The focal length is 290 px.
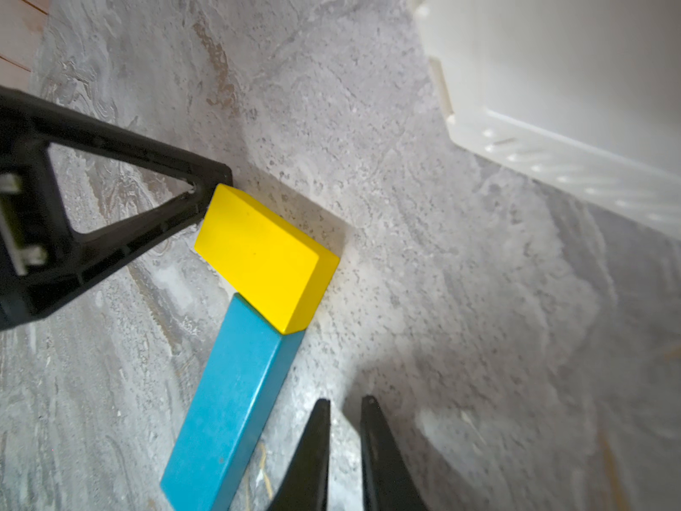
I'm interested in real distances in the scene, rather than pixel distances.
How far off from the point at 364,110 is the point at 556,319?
89mm

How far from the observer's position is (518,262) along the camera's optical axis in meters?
0.079

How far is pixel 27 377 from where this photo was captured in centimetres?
24.3

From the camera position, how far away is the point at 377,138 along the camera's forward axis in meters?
0.103

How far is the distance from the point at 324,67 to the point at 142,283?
0.150 metres

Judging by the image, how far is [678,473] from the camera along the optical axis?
0.062m

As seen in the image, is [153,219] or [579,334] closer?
[579,334]

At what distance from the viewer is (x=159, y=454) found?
0.499 feet

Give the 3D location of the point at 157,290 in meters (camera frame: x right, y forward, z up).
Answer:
(-0.102, 0.164, -0.018)

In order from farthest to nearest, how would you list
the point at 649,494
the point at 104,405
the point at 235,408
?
1. the point at 104,405
2. the point at 235,408
3. the point at 649,494

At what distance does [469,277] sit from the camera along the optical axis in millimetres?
85

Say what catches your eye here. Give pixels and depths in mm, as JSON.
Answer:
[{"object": "teal block", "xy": [230, 399], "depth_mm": 109}, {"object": "white file rack", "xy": [619, 177], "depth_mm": 69}, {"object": "short yellow block", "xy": [261, 256], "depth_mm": 105}]

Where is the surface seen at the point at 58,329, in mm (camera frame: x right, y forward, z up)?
(-212, 223, -52)

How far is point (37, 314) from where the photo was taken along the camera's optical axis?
0.089 metres

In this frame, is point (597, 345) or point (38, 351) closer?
point (597, 345)

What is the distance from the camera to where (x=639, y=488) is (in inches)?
2.55

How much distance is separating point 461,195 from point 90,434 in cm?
25.3

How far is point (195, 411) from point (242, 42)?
160 millimetres
